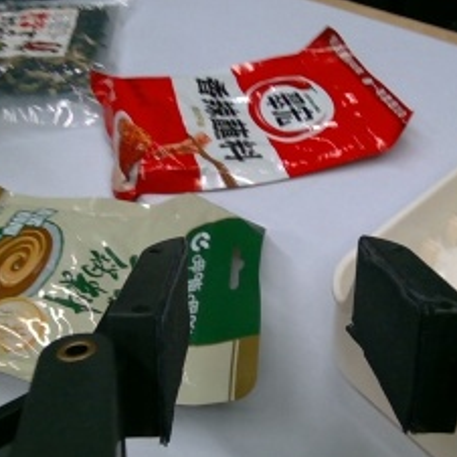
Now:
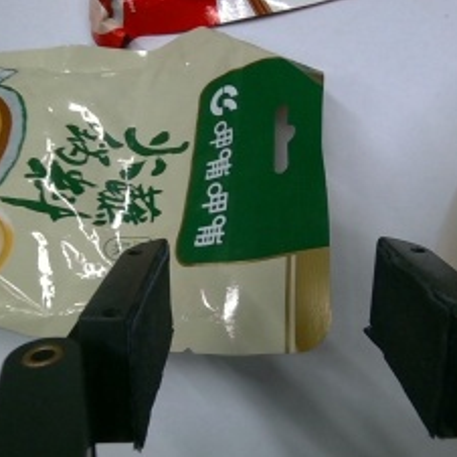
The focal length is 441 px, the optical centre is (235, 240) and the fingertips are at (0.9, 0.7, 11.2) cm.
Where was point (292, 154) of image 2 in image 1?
[241, 278]
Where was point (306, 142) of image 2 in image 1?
[250, 270]
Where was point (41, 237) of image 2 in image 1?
[66, 324]
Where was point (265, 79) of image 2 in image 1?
[228, 230]
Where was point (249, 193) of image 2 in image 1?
[212, 301]
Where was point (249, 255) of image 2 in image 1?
[210, 340]
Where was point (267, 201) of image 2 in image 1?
[223, 306]
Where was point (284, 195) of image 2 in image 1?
[233, 303]
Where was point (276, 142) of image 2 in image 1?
[231, 270]
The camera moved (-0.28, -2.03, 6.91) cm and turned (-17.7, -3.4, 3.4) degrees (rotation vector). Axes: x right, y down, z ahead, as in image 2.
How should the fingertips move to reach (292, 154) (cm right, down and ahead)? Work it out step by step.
Match in image 1: (241, 278)
Lens distortion: small
Without the rotation = (241, 278) rotated by (17.7, 3.4, -3.4) degrees = (266, 139)
Disparity in x = 266 - 292 = -26 px
Pixels from centre = 266 - 235 = 31 px
Depth = (focal length * move right - pixels from centre * move ahead) / disparity = (441 * (-0.28) - 31 * 6.91) / (-26) = (-123.48 - 214.21) / (-26) = -337.69 / (-26) = 13.0 cm
Right of the camera = (x - centre x) * depth / focal length = (292 - 235) * 13.0 / 441 = 1.7 cm
Down from the camera = (y - centre y) * depth / focal length = (154 - 240) * 13.0 / 441 = -2.5 cm
Offset = (right, down, depth) - fingertips = (1.7, -2.5, 13.0) - (0.9, 0.7, 11.2) = (0.8, -3.2, 1.8) cm
Is that point where the fingertips would close? no
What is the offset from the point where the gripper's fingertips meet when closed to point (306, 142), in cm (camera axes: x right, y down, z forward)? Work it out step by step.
Match in image 1: (250, 270)
Lens distortion: small
Without the rotation = (250, 270) rotated by (17.7, 3.4, -3.4) degrees = (275, 130)
Disparity in x = 275 - 306 = -31 px
Pixels from centre = 275 - 235 = 40 px
Depth = (focal length * move right - pixels from centre * move ahead) / disparity = (441 * (-0.28) - 40 * 6.91) / (-31) = (-123.48 - 276.4) / (-31) = -399.88 / (-31) = 12.9 cm
Right of the camera = (x - centre x) * depth / focal length = (306 - 235) * 12.9 / 441 = 2.1 cm
Down from the camera = (y - centre y) * depth / focal length = (142 - 240) * 12.9 / 441 = -2.9 cm
Offset = (right, down, depth) - fingertips = (2.1, -2.9, 12.9) - (0.9, 0.7, 11.2) = (1.2, -3.6, 1.7) cm
Is that point where the fingertips would close? no
